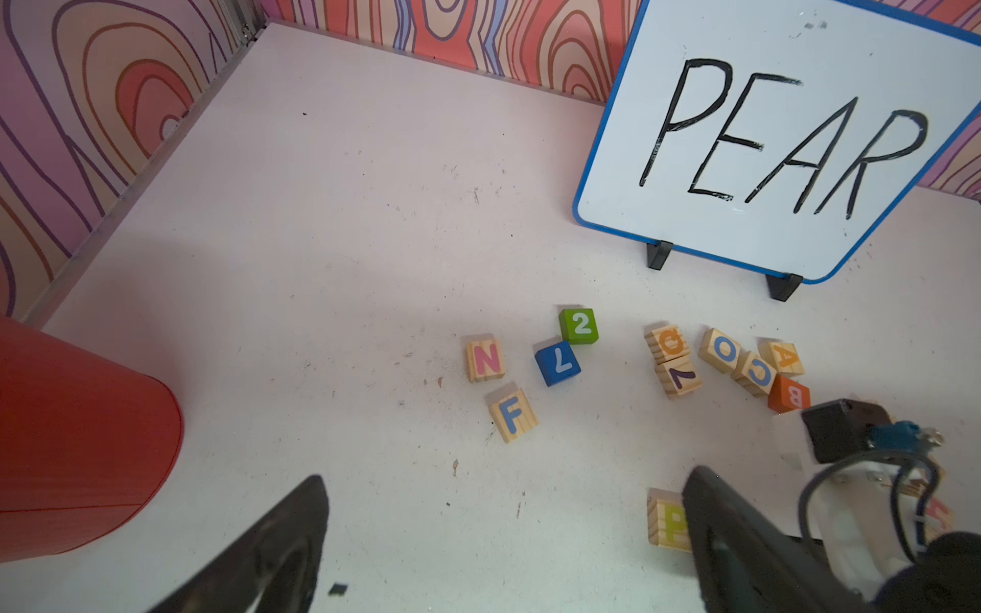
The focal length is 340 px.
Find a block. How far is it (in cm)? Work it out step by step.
Position in the image: (512, 414)
Endpoints: (496, 425), (530, 407)
Size in pixels = √((530 - 496)² + (425 - 407)²) = 38 px
Physical size ≈ 3.1 cm
Distance from the camera = focal length × physical size / size in pixels = 340 × 3.1 / 38 = 27.7 cm
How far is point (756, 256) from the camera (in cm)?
36.8
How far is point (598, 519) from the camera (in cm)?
26.4
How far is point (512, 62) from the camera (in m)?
0.493
